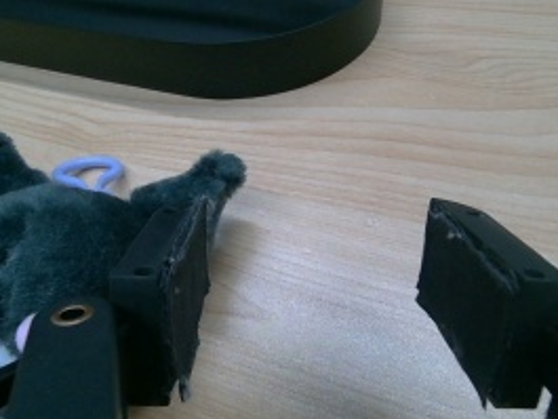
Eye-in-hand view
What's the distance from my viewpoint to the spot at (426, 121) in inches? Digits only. 7.8
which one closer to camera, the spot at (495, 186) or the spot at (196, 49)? spot at (495, 186)
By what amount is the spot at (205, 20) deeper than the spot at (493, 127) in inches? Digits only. 2.7
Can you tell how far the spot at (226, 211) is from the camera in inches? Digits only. 6.9
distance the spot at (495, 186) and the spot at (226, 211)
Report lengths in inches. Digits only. 4.1
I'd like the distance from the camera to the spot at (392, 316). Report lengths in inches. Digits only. 5.7
